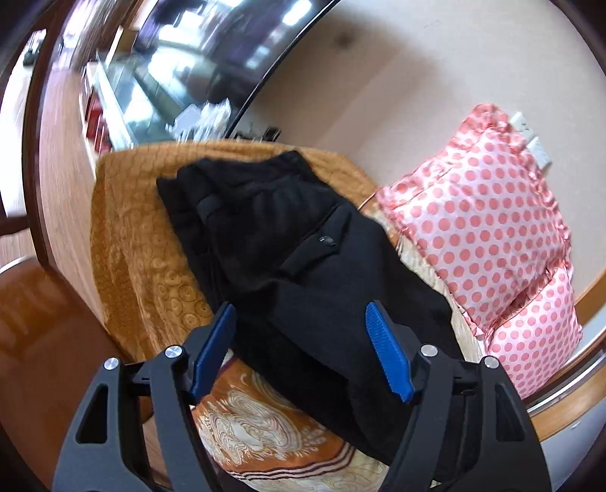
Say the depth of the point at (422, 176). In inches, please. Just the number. 20.0
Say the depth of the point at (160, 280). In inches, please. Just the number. 4.7
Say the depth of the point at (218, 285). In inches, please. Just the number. 5.0
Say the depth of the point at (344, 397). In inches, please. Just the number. 4.6
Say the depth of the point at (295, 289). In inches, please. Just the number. 5.7
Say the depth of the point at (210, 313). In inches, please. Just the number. 4.9
